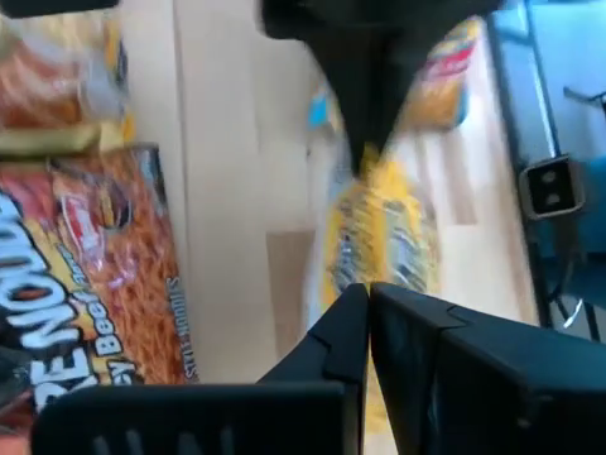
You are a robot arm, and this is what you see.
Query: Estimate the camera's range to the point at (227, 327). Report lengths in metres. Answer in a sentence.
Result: Along the camera's viewing axis, the point at (227, 327) is 0.216 metres out.
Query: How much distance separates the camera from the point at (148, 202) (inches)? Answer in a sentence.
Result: Measured from the camera, the point at (148, 202) is 7.5 inches away.
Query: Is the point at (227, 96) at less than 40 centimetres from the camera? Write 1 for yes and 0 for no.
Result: 1
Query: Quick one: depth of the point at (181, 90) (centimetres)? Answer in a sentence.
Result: In camera coordinates, the point at (181, 90) has a depth of 23.0 centimetres.
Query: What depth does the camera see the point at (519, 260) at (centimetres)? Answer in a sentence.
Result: From the lens, the point at (519, 260) is about 33.0 centimetres away.
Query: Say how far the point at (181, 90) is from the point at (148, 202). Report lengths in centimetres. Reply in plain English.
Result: Straight-line distance, the point at (181, 90) to the point at (148, 202): 7.6 centimetres.
